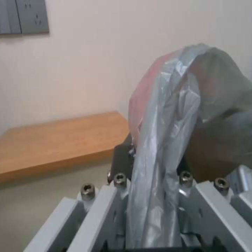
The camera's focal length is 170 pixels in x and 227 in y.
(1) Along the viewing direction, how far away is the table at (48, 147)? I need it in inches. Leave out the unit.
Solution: 16.1
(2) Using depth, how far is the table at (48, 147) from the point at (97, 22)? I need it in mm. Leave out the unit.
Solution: 394
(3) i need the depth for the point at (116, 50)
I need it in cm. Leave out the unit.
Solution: 65.8
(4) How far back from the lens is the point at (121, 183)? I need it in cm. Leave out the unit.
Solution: 10.1
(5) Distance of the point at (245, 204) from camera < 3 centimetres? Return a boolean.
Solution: False
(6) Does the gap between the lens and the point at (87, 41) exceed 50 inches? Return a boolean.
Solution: False
